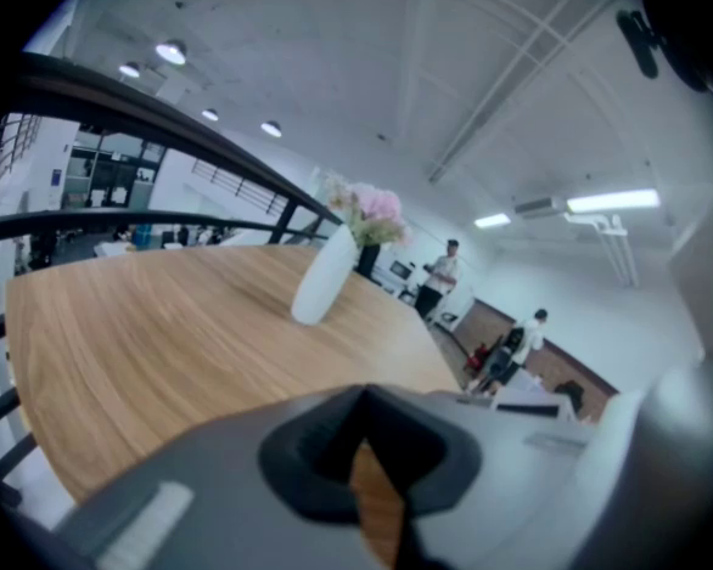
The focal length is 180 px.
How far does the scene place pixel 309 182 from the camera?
463.8 centimetres

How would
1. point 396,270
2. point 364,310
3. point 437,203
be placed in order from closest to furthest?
point 364,310
point 396,270
point 437,203

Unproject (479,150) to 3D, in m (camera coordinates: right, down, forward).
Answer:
(2.085, -2.346, 2.382)

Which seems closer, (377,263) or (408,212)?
(377,263)

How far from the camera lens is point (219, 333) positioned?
0.693ft

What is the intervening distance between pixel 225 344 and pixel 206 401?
87 mm

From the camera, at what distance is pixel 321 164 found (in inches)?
175.63

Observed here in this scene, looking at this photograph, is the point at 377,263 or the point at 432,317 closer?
the point at 377,263

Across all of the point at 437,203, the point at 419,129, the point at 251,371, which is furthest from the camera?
the point at 437,203

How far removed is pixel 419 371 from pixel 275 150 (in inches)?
245.86

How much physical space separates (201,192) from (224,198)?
91.2 centimetres

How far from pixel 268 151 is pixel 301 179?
1415 millimetres

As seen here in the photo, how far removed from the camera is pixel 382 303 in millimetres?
827

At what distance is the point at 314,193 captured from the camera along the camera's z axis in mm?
4706

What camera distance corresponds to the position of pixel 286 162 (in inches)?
176.91

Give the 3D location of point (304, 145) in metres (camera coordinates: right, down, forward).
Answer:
(-1.411, -3.826, 4.254)

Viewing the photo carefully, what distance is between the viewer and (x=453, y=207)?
461.9 centimetres

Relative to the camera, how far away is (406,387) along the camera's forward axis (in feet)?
1.093

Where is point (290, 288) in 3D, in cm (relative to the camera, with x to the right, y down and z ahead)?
(-16.9, 0.9, 45.3)

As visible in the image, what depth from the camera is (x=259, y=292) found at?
358 millimetres

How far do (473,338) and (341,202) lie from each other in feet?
16.017

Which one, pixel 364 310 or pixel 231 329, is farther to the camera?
pixel 364 310

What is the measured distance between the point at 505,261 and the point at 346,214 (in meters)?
5.850
